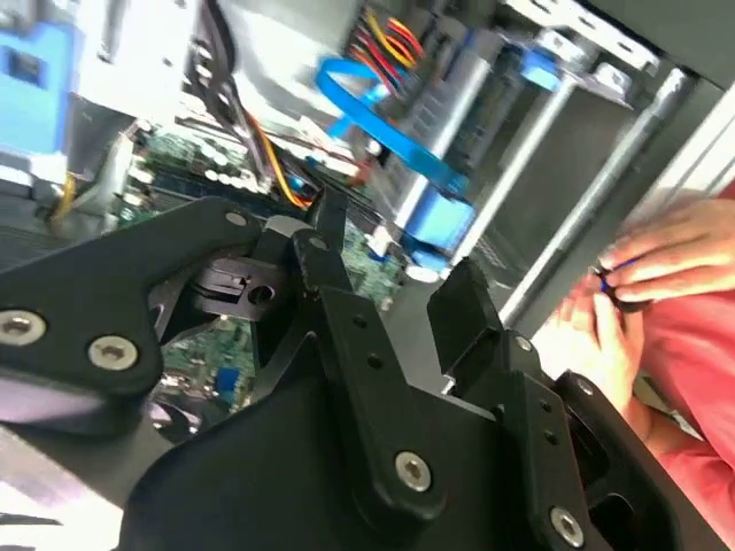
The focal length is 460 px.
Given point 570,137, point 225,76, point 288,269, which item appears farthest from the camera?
point 570,137

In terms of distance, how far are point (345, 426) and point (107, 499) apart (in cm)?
3.2

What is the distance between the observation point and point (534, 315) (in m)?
0.26

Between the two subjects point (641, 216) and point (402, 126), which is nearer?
point (402, 126)

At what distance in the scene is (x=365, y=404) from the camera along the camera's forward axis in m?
0.07

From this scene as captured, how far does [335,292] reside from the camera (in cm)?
9.3

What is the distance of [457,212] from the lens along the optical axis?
0.754ft

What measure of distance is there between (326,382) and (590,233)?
201mm

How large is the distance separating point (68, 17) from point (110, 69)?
1.8 centimetres

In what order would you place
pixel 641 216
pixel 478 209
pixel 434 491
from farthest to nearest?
pixel 641 216, pixel 478 209, pixel 434 491

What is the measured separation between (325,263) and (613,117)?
0.20m

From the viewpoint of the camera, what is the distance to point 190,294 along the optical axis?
10.1cm

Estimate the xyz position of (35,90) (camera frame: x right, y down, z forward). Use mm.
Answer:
(-112, -62, 153)

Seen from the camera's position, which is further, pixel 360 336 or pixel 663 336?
pixel 663 336

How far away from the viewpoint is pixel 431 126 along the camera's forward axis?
0.23m

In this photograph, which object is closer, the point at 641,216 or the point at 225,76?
the point at 225,76

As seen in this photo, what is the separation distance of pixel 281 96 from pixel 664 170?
24.8 centimetres

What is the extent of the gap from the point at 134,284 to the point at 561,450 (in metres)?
0.08

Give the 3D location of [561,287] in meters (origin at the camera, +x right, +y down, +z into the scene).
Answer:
(0.108, 0.008, 0.251)

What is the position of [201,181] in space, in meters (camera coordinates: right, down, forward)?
(-0.119, -0.067, 0.330)

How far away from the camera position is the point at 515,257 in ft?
0.93

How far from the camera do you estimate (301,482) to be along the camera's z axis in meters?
0.06

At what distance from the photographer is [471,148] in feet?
0.71
